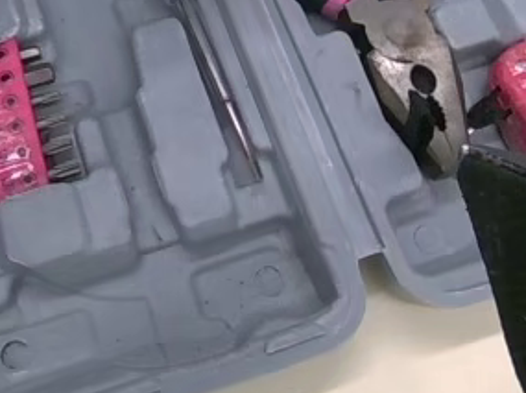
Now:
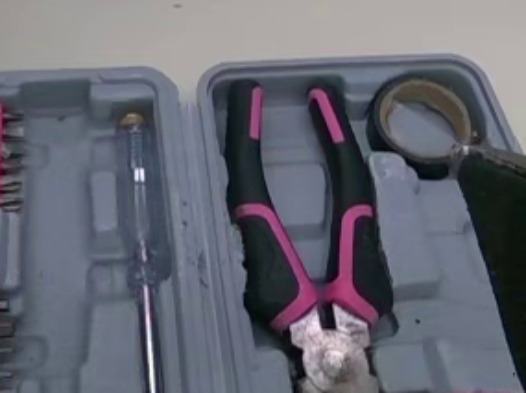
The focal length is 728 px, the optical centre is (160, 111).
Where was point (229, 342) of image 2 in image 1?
[288, 32]
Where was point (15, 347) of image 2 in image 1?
[59, 94]
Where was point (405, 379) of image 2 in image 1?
[470, 33]
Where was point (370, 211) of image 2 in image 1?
out of view
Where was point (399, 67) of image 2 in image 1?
out of view
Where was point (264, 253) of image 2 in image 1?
out of view
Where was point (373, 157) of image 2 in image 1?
out of view
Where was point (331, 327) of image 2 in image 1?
out of view
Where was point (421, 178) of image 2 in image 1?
out of view
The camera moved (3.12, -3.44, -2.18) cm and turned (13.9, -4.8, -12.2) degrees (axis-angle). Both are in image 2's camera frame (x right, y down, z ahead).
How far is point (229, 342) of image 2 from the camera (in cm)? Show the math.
Same point in image 1: (288, 32)
Lens distortion: small
With the camera's turn undone = (288, 32) rotated by (-13.9, 4.8, 12.2) degrees = (348, 245)
Parallax in x = 348 - 229 = 119 px
Pixels from centre = 348 - 160 = 188 px
Depth = (focal length * move right - pixels from centre * move ahead) / parallax = (728 * 3.12 - 188 * (-2.18)) / 119 = (2271.36 - (-409.84)) / 119 = 2681.2 / 119 = 22.5 cm
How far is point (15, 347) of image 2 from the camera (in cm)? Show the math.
Same point in image 1: (59, 94)
Lens distortion: small
With the camera's turn undone = (59, 94) rotated by (-13.9, 4.8, 12.2) degrees = (106, 256)
Parallax in x = 106 - 15 = 91 px
Pixels from centre = 106 - 160 = -54 px
Depth = (focal length * move right - pixels from centre * move ahead) / parallax = (728 * 3.12 - (-54) * (-2.18)) / 91 = (2271.36 - 117.72) / 91 = 2153.64 / 91 = 23.7 cm
